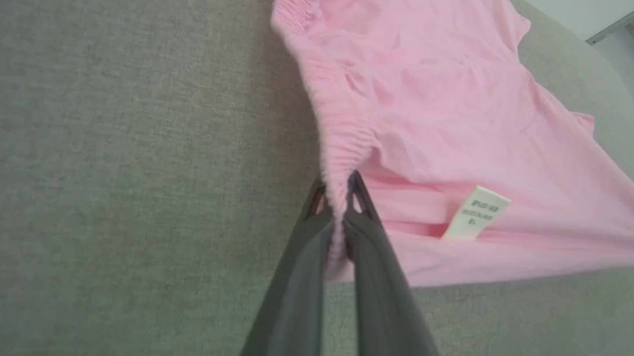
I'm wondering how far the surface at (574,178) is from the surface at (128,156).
322 millimetres
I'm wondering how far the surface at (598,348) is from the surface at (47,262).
394 millimetres
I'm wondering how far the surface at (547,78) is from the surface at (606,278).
221 millimetres
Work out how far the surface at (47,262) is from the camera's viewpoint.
105 millimetres
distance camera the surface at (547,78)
306 millimetres
